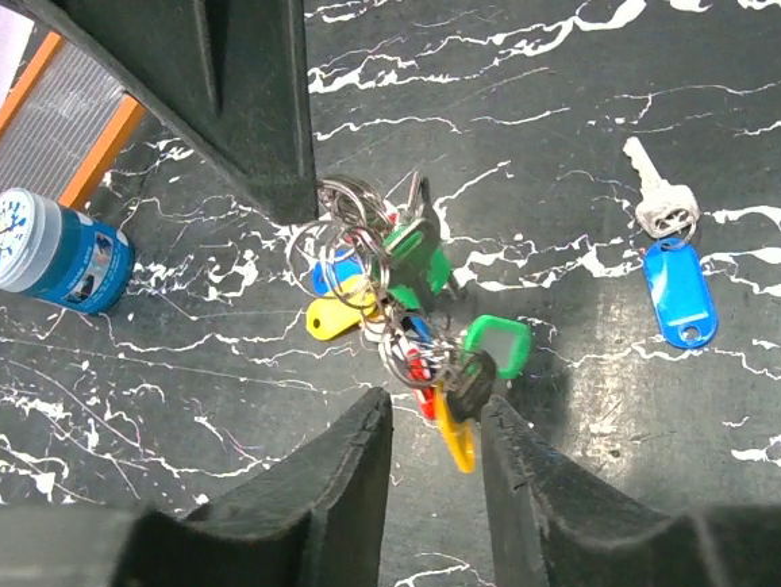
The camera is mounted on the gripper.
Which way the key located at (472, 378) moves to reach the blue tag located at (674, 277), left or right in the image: right.
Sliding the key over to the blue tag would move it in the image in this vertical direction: up.
